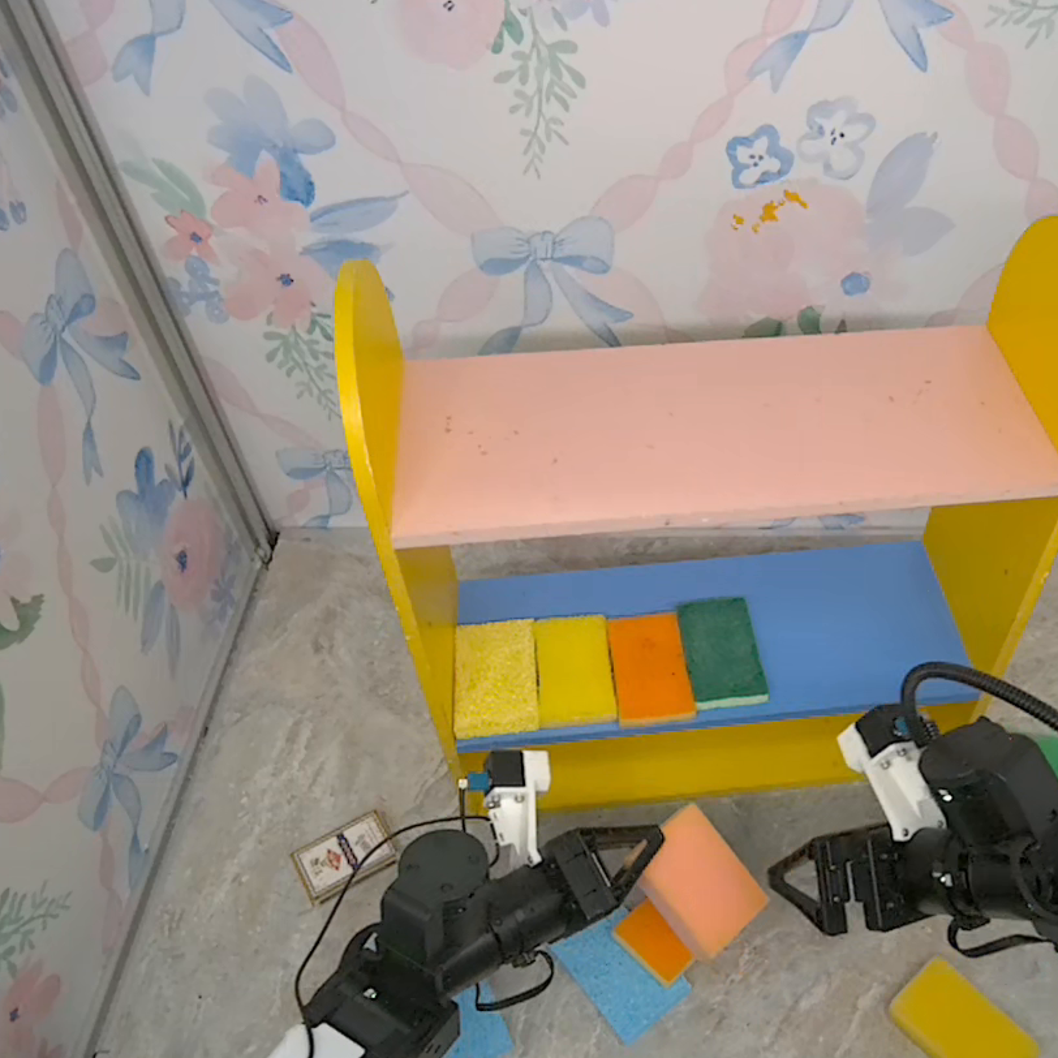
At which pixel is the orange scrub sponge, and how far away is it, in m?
(650, 667), 0.908 m
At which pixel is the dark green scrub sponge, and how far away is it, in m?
(725, 671), 0.898 m
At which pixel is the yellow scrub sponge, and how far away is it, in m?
(573, 667), 0.901 m
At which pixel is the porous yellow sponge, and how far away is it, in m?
(495, 663), 0.908 m
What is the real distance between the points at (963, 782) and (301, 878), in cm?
65.0
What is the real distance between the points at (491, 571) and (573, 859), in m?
0.58
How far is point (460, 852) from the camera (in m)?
0.63
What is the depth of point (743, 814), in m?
0.99
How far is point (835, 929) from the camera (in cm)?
65.7
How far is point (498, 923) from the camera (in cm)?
67.4
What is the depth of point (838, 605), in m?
0.96
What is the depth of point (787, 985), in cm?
87.9
